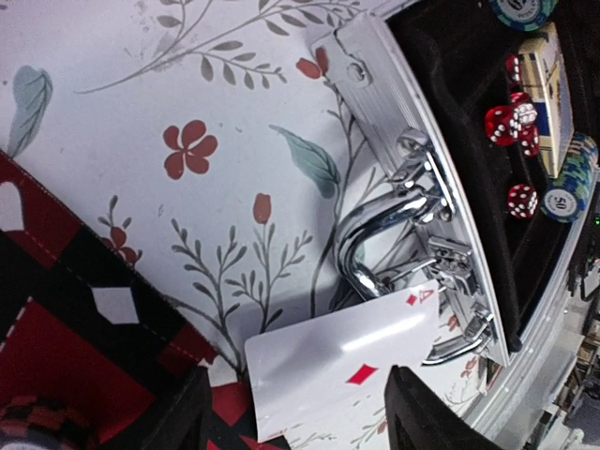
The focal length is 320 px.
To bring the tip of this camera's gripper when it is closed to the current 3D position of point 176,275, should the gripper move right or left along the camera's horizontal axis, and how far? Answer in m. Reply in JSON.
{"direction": "left", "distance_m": 0.036}

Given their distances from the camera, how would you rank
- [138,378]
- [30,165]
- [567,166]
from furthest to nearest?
[567,166], [138,378], [30,165]

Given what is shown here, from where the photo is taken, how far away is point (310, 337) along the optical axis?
10.2 centimetres

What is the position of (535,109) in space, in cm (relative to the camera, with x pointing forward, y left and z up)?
(13.8, -13.4, 6.3)

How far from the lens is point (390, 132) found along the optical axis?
0.326ft

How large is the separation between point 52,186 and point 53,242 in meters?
0.015

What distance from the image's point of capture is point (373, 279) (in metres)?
0.115

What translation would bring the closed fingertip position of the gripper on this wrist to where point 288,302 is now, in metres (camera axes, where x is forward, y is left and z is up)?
(0.015, 0.004, 0.023)

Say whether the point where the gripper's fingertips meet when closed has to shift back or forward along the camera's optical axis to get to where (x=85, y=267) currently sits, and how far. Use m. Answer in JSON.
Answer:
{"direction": "back", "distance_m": 0.020}

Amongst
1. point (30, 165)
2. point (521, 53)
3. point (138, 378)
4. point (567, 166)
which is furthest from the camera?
point (567, 166)

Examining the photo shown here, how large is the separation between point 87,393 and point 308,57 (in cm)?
13.2

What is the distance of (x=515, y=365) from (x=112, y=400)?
34.4 cm

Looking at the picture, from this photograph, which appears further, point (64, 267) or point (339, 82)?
point (339, 82)

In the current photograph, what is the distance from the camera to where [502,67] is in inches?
4.96

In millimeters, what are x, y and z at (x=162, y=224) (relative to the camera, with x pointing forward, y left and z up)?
(85, 38, -1)

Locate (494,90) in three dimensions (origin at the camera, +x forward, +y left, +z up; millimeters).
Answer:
(131, -100, 66)

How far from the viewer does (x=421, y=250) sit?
139 mm

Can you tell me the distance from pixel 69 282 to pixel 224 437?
0.082m

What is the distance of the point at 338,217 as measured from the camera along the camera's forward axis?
11.3cm

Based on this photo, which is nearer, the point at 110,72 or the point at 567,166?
the point at 110,72

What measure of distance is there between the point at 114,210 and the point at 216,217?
0.030 metres

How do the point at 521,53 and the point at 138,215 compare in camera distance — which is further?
the point at 521,53

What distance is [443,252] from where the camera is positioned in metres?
0.121

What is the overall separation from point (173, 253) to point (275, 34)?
75 millimetres

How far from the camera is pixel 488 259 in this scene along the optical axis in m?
0.115

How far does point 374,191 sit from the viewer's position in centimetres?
12.0

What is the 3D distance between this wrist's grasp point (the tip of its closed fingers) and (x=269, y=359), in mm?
12
